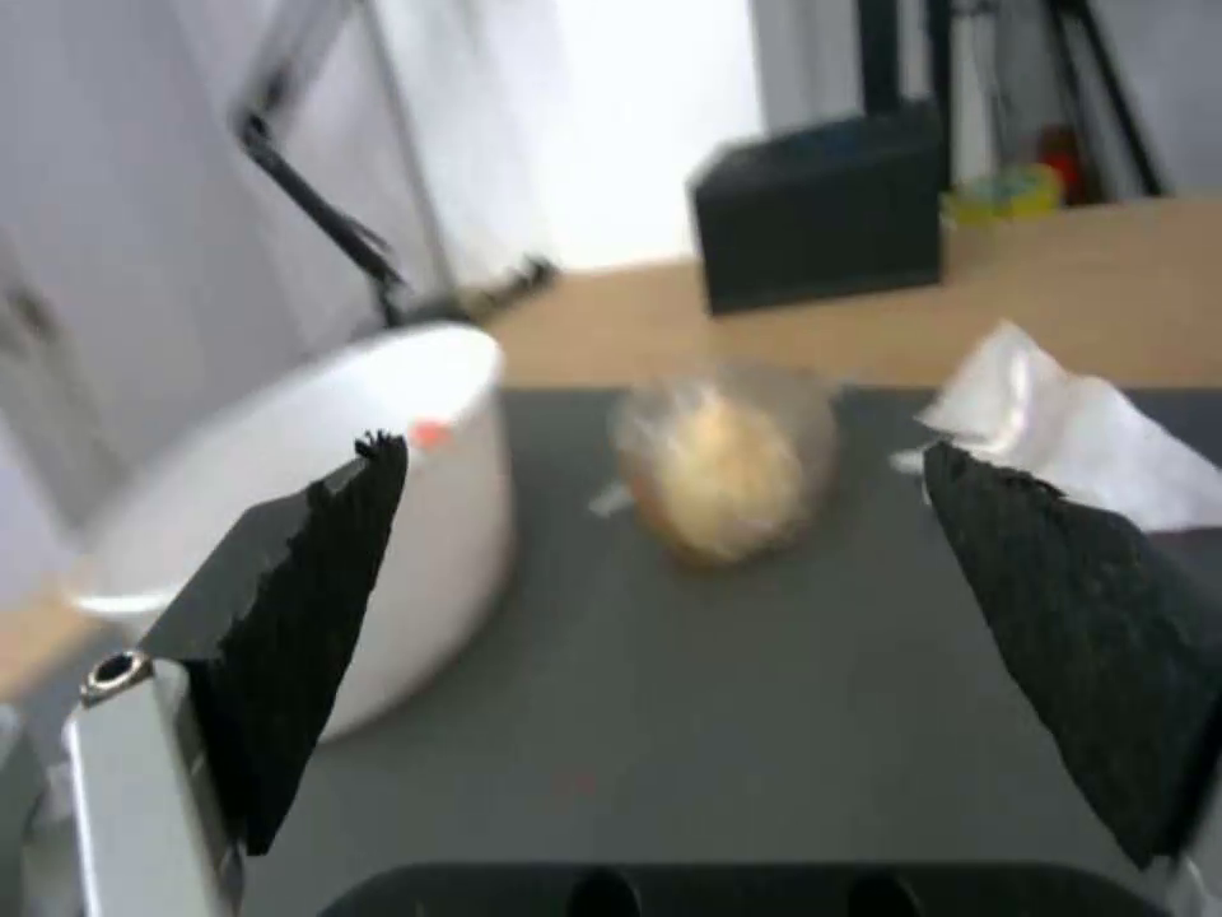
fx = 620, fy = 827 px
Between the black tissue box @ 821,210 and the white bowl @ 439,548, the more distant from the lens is the black tissue box.
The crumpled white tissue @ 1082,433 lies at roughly 28cm from the camera.
